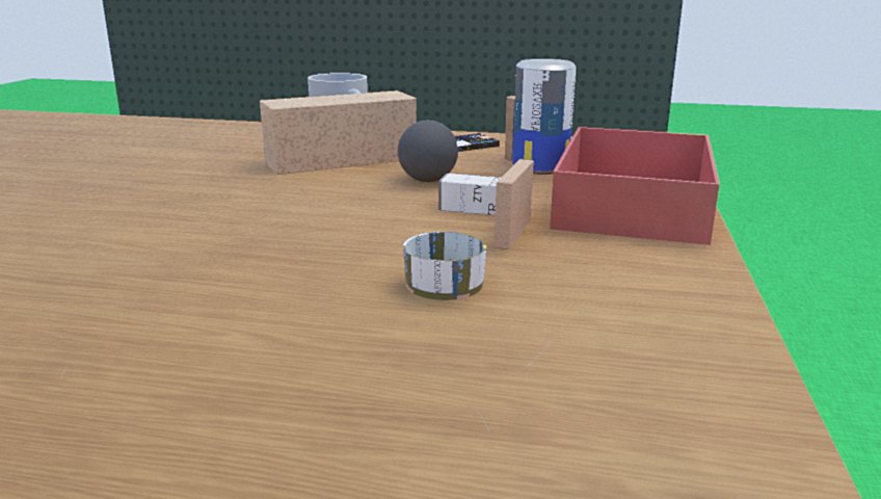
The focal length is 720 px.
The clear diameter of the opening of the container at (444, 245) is 6 centimetres.
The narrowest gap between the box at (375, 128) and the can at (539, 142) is 12 centimetres.
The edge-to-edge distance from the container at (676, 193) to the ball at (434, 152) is 12 centimetres.
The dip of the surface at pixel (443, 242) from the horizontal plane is 88 deg.
